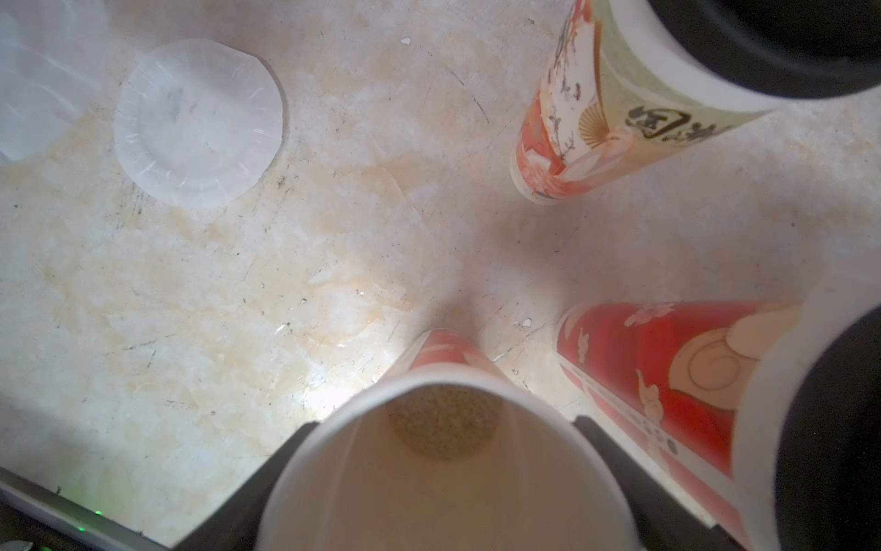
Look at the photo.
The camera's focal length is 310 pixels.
How far are the tips of the gripper jaws from the black lid at pixel 790,48?
A) 0.12 m B) 0.23 m
Answer: A
